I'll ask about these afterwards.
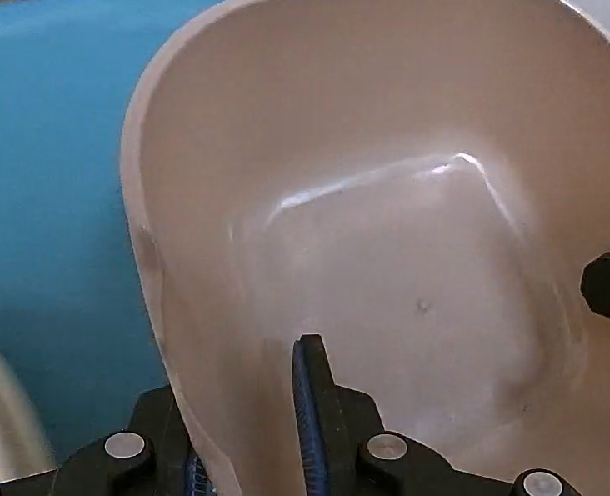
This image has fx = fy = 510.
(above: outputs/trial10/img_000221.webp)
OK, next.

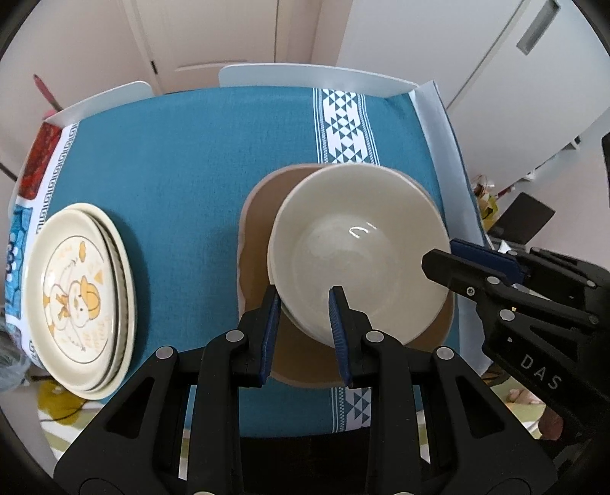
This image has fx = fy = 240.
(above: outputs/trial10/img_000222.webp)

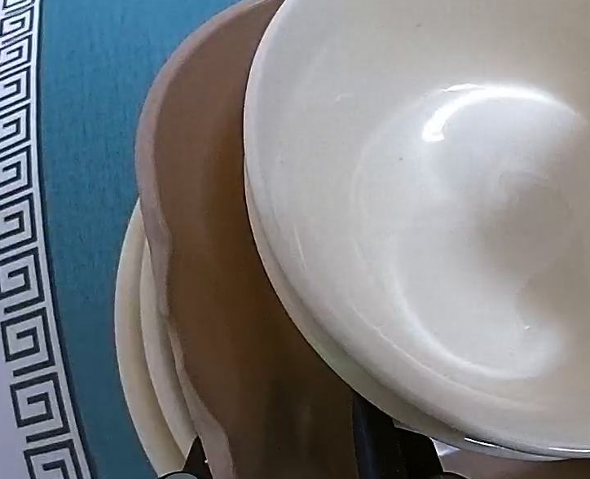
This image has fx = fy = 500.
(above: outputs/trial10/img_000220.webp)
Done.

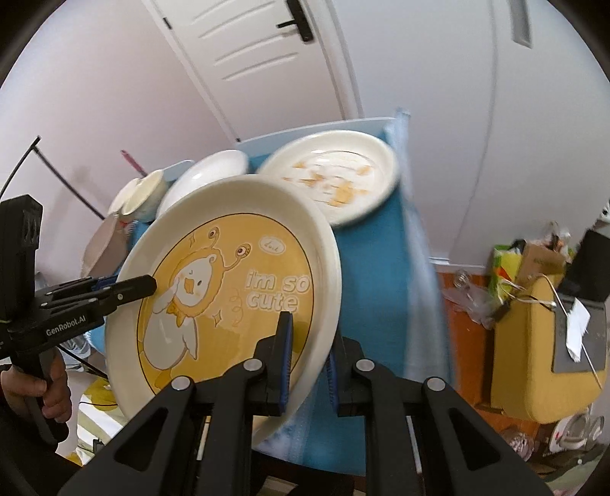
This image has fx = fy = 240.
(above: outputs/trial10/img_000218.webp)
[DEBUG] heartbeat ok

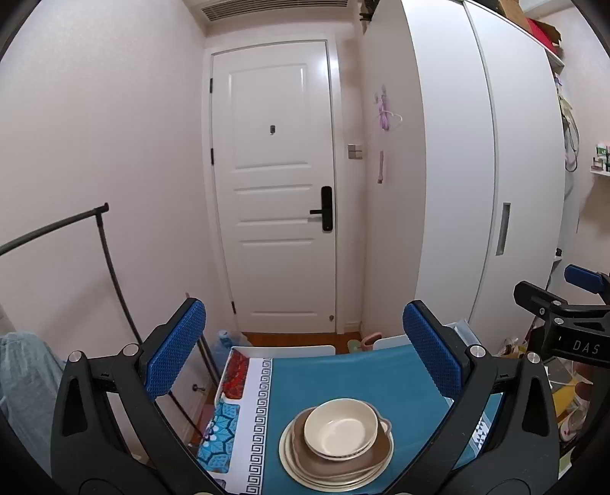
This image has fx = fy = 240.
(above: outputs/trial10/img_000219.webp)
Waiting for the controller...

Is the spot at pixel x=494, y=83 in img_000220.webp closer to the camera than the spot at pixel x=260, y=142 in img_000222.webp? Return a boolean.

True

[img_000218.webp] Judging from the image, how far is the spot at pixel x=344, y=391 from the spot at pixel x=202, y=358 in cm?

10.2 centimetres.

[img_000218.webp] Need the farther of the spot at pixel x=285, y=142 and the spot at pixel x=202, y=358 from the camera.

The spot at pixel x=285, y=142.

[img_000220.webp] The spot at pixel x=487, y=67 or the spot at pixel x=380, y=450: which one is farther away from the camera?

The spot at pixel x=487, y=67.

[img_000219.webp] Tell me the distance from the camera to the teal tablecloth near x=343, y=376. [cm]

43.4 centimetres.

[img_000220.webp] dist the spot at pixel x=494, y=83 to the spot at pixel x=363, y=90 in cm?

3.9 centimetres.

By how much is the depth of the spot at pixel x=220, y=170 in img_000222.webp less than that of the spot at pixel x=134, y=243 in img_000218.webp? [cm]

15.8 centimetres.

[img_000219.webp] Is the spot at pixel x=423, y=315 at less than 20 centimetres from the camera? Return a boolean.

True

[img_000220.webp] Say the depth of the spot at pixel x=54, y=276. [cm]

15.4 centimetres.

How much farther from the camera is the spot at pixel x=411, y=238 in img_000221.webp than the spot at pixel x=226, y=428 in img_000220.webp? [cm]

7.2 centimetres.

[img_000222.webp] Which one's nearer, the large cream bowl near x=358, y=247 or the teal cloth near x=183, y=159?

The large cream bowl.

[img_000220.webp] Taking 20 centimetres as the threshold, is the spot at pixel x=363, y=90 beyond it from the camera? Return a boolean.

False

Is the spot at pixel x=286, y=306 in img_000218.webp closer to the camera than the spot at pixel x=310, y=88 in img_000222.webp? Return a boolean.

True

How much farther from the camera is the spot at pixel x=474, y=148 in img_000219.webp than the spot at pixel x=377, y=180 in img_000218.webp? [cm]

27.1 centimetres.

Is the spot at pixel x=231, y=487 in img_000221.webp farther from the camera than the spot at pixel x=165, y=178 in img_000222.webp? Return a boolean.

False

